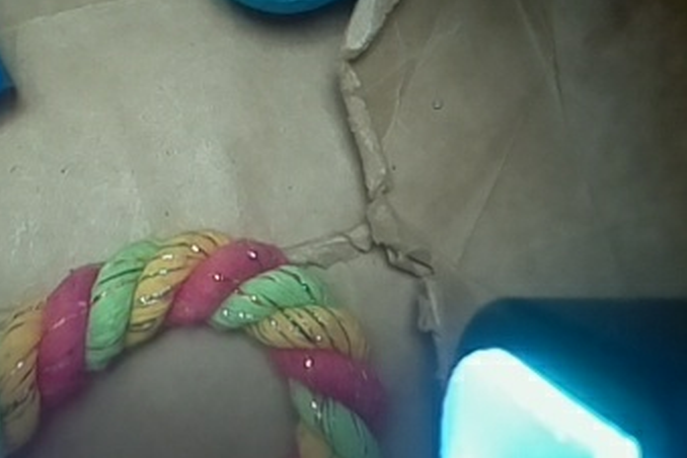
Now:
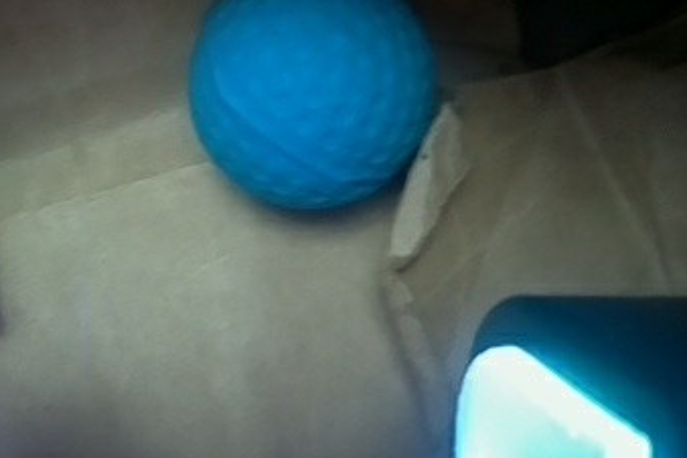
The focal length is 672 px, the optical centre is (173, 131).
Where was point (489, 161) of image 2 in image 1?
out of view
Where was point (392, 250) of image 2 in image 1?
[345, 44]
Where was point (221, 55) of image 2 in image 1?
out of view
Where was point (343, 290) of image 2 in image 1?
[304, 87]
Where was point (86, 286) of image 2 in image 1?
[94, 77]
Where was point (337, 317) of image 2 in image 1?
[298, 106]
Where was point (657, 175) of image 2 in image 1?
[558, 7]
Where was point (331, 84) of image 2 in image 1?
out of view
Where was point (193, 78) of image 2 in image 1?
out of view
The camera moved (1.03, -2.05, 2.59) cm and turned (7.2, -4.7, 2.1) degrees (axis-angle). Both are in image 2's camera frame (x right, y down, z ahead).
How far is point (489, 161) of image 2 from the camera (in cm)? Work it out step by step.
In image 1: out of view, so can't triangulate
Depth by eye ≈ 11.8 cm
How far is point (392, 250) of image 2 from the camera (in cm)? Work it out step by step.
In image 1: (345, 44)
Lens distortion: small
Without the rotation = (345, 44) rotated by (-7.2, 4.7, -2.1) degrees = (401, 121)
Parallax in y = 121 - 250 = -129 px
Pixels from centre = 121 - 131 = -10 px
Depth = (focal length × move down - pixels from centre × move ahead) / parallax = (672 × (-2.05) - (-10) × 2.59) / (-129) = (-1377.6 - (-25.9)) / (-129) = -1351.7 / (-129) = 10.5 cm
